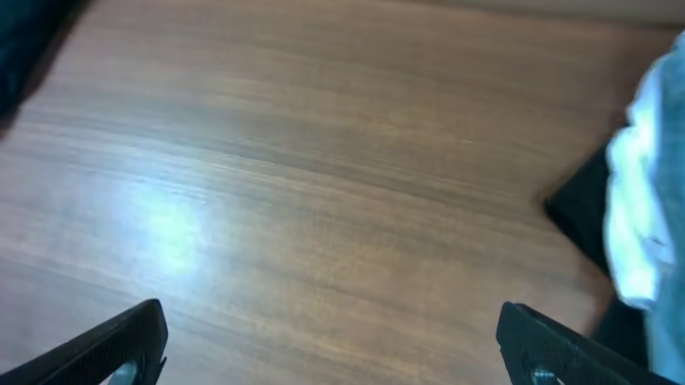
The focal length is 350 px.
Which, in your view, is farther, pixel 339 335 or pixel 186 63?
pixel 186 63

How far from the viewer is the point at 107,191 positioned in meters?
0.35

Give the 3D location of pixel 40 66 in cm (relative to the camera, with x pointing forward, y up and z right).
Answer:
(41.4, 15.0, -36.0)

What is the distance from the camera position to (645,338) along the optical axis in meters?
0.25

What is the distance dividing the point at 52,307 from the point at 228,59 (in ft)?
0.98

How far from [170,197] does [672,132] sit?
0.45 metres

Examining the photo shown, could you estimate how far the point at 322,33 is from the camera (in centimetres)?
39.0

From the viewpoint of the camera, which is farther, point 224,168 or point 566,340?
point 224,168

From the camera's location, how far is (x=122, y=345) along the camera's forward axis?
0.246 ft

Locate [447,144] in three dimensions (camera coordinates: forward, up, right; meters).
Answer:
(0.330, 0.044, 0.103)

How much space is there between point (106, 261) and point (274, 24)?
307 mm

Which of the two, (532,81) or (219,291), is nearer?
(219,291)

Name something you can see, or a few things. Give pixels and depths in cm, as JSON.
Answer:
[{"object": "white cloth", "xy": [642, 193], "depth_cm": 27.5}]

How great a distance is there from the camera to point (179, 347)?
28.9 cm

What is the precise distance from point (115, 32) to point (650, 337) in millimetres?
606

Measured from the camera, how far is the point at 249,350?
0.28 meters

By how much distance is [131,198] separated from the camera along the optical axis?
13.45 inches

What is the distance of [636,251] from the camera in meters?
0.26
